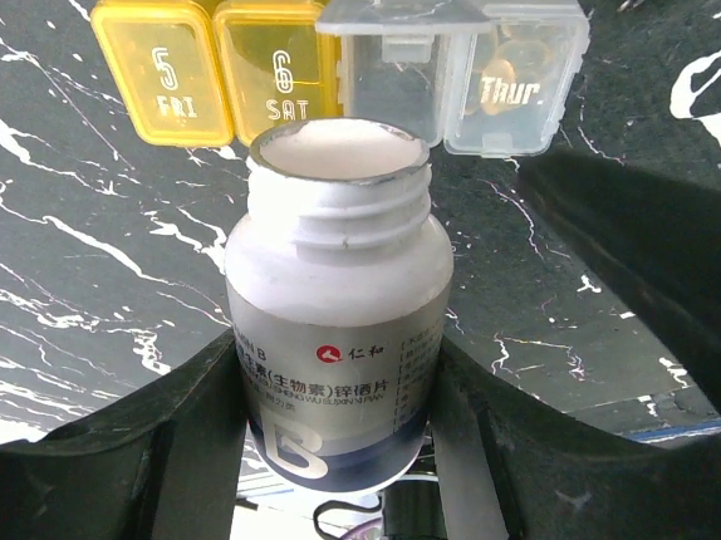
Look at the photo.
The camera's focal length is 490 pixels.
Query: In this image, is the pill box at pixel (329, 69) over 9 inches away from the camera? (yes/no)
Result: no
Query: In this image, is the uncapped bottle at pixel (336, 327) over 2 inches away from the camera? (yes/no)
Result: yes
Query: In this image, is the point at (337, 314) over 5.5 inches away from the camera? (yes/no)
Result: no
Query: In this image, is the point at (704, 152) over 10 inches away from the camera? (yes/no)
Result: no
